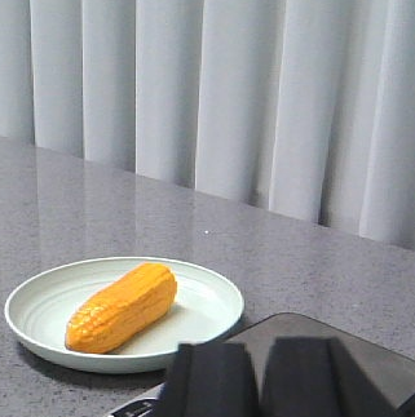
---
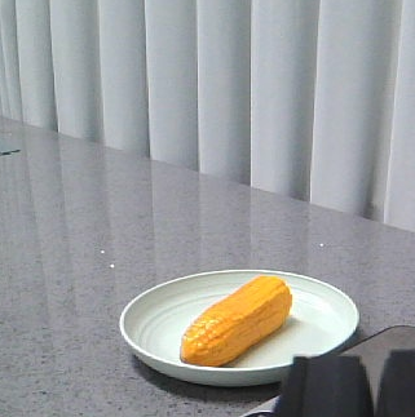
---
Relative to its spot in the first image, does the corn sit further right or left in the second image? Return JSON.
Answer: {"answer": "right"}
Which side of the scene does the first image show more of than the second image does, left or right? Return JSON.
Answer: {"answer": "right"}
